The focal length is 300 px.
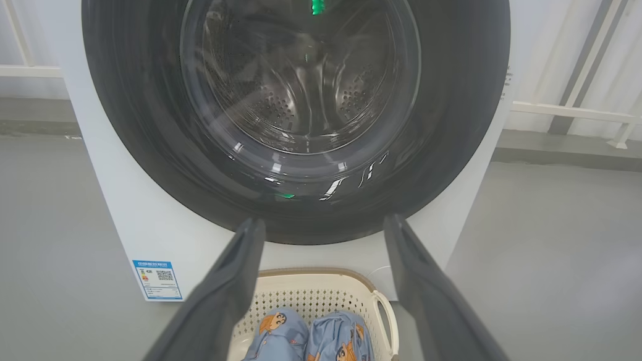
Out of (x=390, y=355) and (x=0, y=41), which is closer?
(x=390, y=355)

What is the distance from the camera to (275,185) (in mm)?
458

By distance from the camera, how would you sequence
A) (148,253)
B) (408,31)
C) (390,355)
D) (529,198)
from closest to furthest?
(408,31) < (390,355) < (148,253) < (529,198)

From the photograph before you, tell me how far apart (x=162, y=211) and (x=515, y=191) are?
1.083 meters

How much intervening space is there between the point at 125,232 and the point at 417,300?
0.543 meters

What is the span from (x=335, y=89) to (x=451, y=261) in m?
0.551

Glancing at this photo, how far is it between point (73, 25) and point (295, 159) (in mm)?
313

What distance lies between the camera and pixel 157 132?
15.42 inches

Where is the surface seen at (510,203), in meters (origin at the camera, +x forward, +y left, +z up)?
(0.986, -0.623, -0.077)

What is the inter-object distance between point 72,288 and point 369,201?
637mm

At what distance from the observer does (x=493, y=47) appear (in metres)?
0.325

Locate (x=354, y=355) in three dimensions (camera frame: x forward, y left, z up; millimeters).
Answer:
(468, -52, -263)

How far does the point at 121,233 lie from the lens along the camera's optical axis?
1.655 ft

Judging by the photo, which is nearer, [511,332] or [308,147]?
[308,147]

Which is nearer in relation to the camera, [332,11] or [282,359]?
[332,11]

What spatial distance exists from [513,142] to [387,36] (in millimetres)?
1195

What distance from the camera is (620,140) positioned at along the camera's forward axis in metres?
1.213

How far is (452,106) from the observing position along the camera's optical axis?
1.236ft

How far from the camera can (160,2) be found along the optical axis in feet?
1.051

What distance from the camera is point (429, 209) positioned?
502mm

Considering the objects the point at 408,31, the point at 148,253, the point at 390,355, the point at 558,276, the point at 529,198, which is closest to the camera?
the point at 408,31

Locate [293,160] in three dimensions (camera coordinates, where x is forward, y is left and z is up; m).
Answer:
(0.480, 0.041, 0.031)

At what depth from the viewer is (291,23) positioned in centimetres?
37.8
